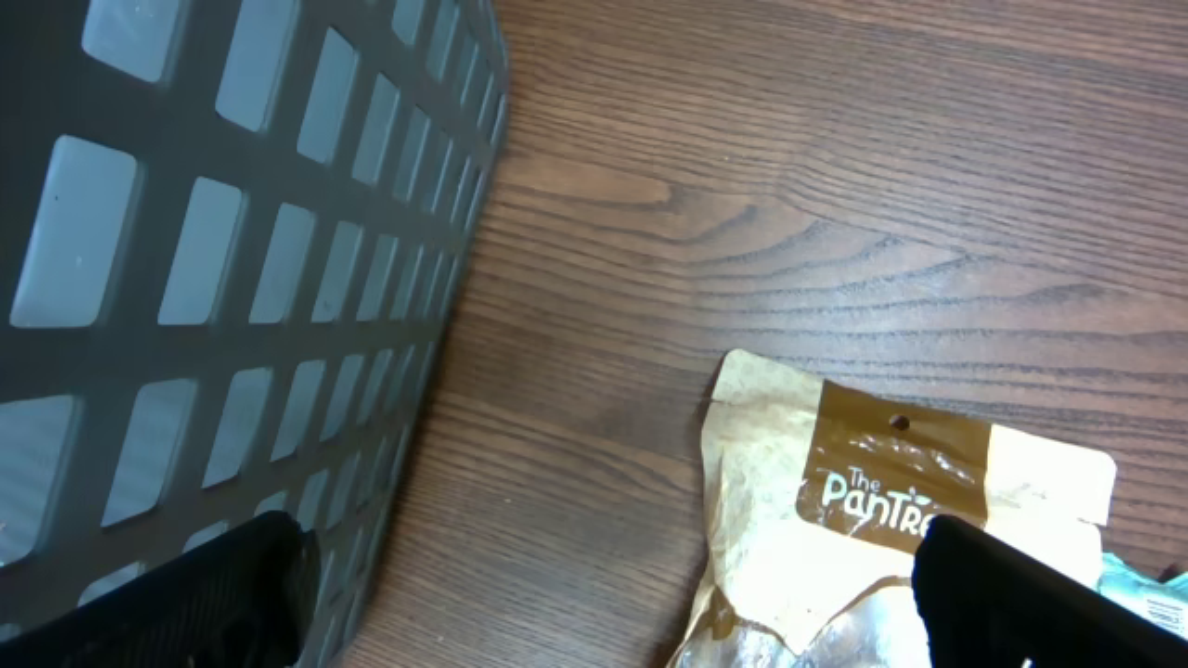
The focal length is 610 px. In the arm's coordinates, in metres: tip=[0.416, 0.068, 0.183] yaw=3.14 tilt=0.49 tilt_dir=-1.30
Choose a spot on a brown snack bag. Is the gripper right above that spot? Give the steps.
Brown snack bag: pixel (839, 464)
Going straight down, the gripper lands at: (650, 416)
Gap right in the image ≈ 0.078 m
Gap up in the image ≈ -0.015 m
Image right, in the arm's axes = (cos(yaw), sin(yaw)) = (cos(3.14), sin(3.14)) = (-1.000, 0.002)
Image up, in the arm's axes = (-sin(yaw), cos(yaw)) = (-0.002, -1.000)
Move = gap right × image right + gap up × image up = 0.078 × (-1.000, 0.002) + (-0.015) × (-0.002, -1.000) = (-0.078, 0.015) m
New position = tip + move = (0.416, 0.068) + (-0.078, 0.015) = (0.338, 0.083) m
Distance to move = √((-0.078)² + 0.015²) = 0.079 m
Lined up (within 0.02 m)? 0.079 ≥ 0.02, so no
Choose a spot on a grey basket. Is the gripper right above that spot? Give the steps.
Grey basket: pixel (253, 140)
Going straight down, the gripper lands at: (650, 416)
Gap right in the image ≈ -0.067 m
Gap up in the image ≈ 0.071 m
Image right, in the arm's axes = (cos(yaw), sin(yaw)) = (cos(3.14), sin(3.14)) = (-1.000, 0.002)
Image up, in the arm's axes = (-sin(yaw), cos(yaw)) = (-0.002, -1.000)
Move = gap right × image right + gap up × image up = -0.067 × (-1.000, 0.002) + 0.071 × (-0.002, -1.000) = (0.067, -0.071) m
New position = tip + move = (0.416, 0.068) + (0.067, -0.071) = (0.483, -0.003) m
Distance to move = √(0.067² + (-0.071)²) = 0.098 m
Lined up (within 0.02 m)? 0.098 ≥ 0.02, so no
